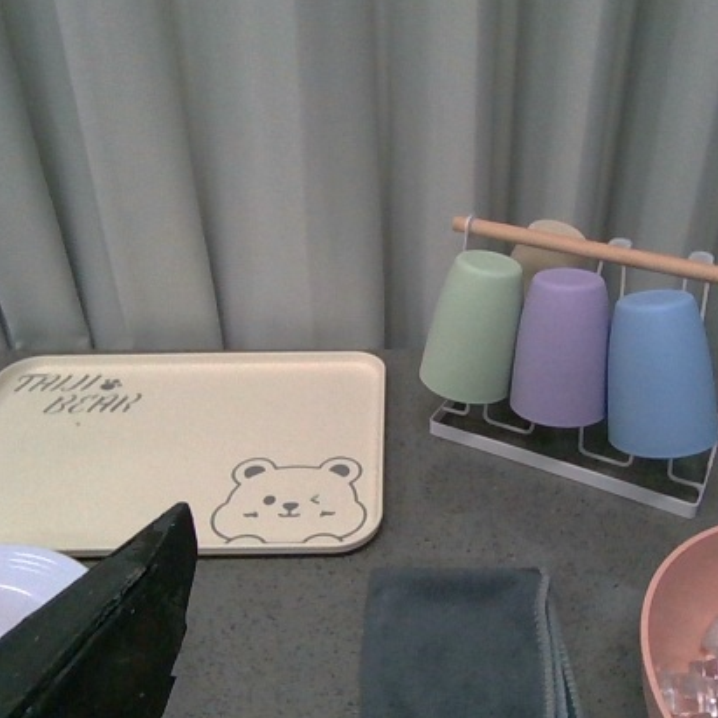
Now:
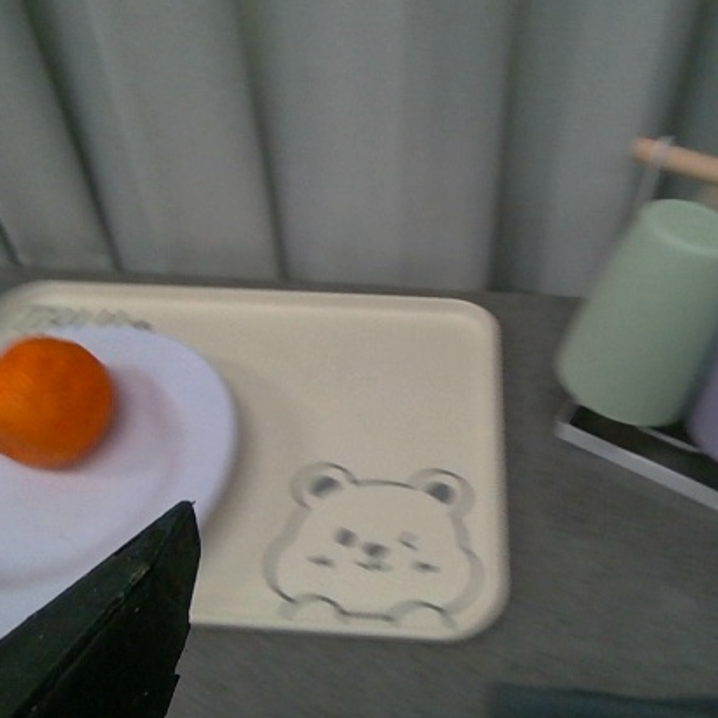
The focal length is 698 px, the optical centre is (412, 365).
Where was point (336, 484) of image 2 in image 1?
[263, 470]
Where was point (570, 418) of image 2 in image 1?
[438, 419]
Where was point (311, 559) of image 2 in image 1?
[245, 514]
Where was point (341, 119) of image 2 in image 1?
[264, 221]
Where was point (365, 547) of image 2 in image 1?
[284, 505]
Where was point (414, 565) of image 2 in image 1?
[318, 512]
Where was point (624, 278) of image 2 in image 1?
[448, 298]
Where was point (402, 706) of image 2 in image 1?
[307, 593]
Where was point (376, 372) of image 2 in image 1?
[296, 403]
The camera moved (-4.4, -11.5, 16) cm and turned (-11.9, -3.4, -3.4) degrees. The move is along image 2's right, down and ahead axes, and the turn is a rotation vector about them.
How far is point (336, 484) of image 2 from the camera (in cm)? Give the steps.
In image 1: (263, 470)
Lens distortion: small
With the camera's turn undone = (263, 470) rotated by (11.9, 3.4, 3.4) degrees = (305, 316)
Disparity in y = 316 − 484 = -168 px
Pixels from centre = 316 − 365 = -49 px
Depth = (focal length × move down − pixels from centre × move ahead) / disparity = (698 × (-11.5) − (-49) × 16) / (-168) = (-8027 − (-784)) / (-168) = -7243 / (-168) = 43.1 cm
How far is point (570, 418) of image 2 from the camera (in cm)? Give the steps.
In image 1: (438, 419)
Lens distortion: small
With the camera's turn undone = (438, 419) rotated by (11.9, 3.4, 3.4) degrees = (481, 276)
Disparity in y = 276 − 418 = -142 px
Pixels from centre = 276 − 365 = -89 px
Depth = (focal length × move down − pixels from centre × move ahead) / disparity = (698 × (-11.5) − (-89) × 16) / (-142) = (-8027 − (-1424)) / (-142) = -6603 / (-142) = 46.5 cm
